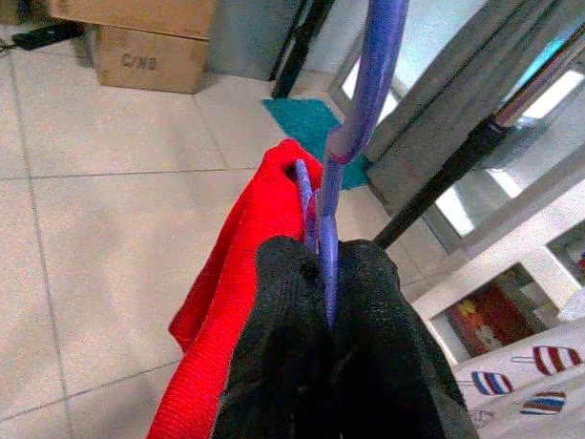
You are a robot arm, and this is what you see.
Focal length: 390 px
Between the surface at 522,367 and the surface at 486,276, the distance is 47 centimeters.
For the surface at 34,340 versus the surface at 486,276, the deeper object is the surface at 486,276.
The distance separating the surface at 33,266 and the surface at 34,340 is roughly 16 centimeters.
In the depth comparison of the surface at 250,320 and the surface at 481,327, the closer one is the surface at 250,320.
Checking the surface at 522,367 against the surface at 49,377, the farther from the camera turns out to be the surface at 49,377.
